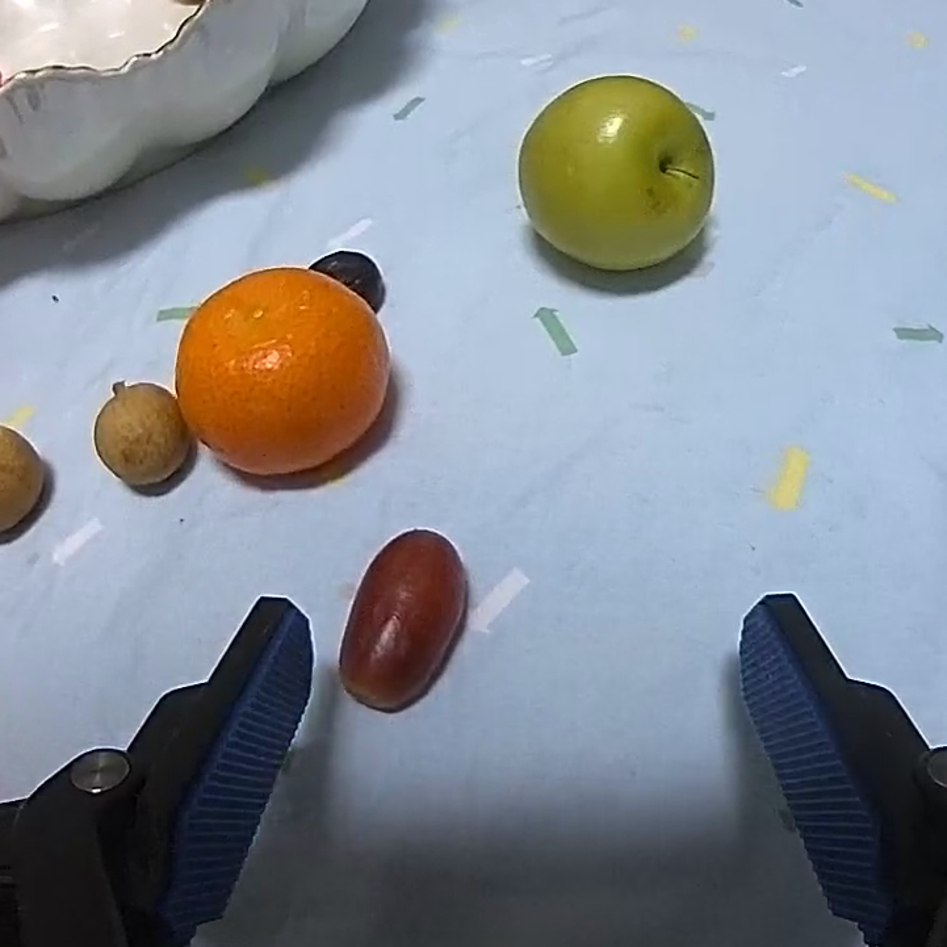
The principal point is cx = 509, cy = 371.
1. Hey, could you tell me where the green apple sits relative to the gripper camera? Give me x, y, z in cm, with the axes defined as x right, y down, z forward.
2.1, -5.1, 17.6
